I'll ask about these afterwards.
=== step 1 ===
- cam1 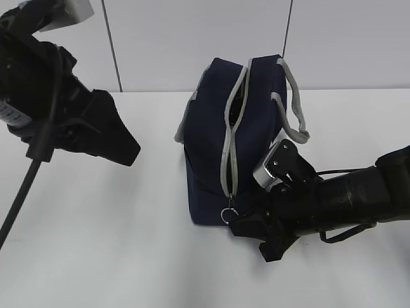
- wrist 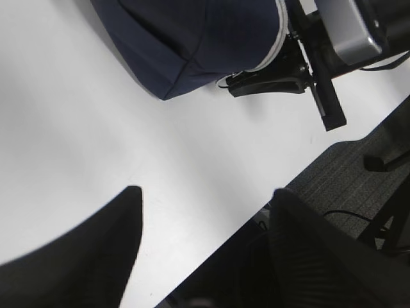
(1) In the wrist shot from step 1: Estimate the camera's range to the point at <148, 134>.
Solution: Approximately 13.5 inches.
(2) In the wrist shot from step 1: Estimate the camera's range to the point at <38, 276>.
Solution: It's 2.4 inches away.
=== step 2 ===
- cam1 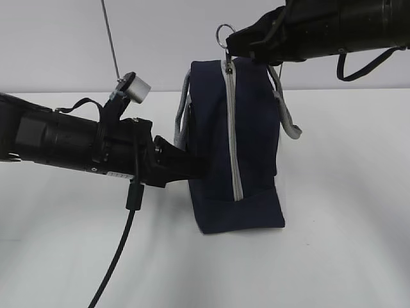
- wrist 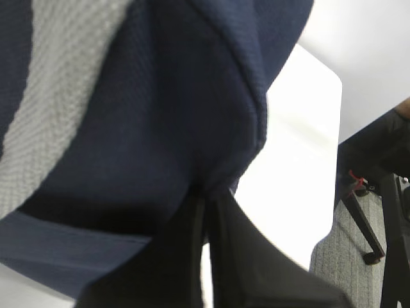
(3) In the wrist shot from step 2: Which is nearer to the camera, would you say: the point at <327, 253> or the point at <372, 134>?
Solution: The point at <372, 134> is in front.
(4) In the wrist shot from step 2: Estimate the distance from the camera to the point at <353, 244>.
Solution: Looks like 64.5 inches.
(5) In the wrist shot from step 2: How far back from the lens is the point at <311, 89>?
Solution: Roughly 21.2 inches.
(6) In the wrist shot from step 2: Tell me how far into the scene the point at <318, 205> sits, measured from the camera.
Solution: 14.6 inches.
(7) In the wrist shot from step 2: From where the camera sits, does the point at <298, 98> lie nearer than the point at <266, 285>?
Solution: nope
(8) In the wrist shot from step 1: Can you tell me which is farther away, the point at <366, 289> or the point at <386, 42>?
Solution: the point at <386, 42>
